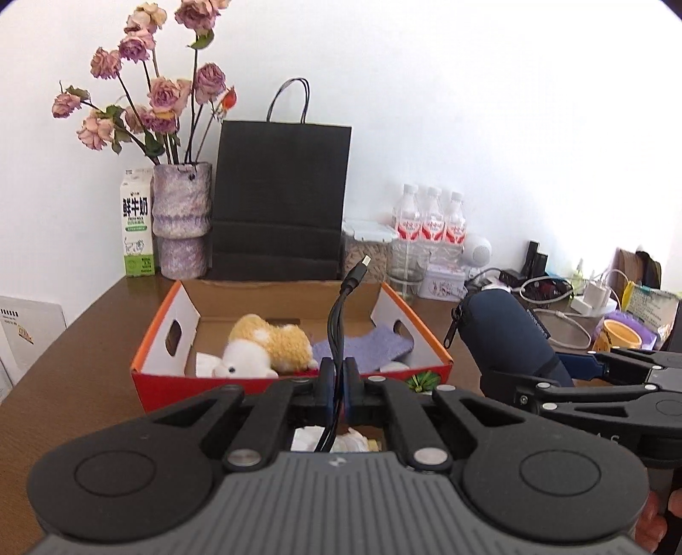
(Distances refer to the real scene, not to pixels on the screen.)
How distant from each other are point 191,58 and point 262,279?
0.546 metres

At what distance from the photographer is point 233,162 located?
0.548 metres

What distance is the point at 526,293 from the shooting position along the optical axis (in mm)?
740

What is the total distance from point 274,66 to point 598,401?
755 mm

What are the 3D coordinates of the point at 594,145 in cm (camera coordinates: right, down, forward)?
(82.0, -44.9, 69.7)

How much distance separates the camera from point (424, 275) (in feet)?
2.136

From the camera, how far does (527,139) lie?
68.3 centimetres

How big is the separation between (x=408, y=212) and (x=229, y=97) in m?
0.443

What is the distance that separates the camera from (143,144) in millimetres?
488

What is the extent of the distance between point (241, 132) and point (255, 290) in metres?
0.306

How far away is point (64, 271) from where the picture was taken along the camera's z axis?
667 millimetres

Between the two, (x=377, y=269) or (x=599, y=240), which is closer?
(x=377, y=269)

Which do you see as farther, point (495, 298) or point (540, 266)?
point (540, 266)

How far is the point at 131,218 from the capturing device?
559mm

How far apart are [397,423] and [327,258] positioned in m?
0.562

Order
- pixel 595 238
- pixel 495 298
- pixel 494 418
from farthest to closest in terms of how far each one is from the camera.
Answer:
1. pixel 595 238
2. pixel 495 298
3. pixel 494 418

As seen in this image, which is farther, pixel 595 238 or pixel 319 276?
pixel 595 238

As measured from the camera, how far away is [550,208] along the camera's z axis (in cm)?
76.4

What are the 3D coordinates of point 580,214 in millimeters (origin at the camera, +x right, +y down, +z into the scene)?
(773, -226, 782)

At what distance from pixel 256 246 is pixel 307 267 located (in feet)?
0.359

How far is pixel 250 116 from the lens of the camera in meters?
0.606

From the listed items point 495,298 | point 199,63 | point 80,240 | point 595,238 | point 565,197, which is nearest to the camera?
point 495,298

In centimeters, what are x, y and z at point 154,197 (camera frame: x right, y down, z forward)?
(-38.7, -18.5, 57.1)
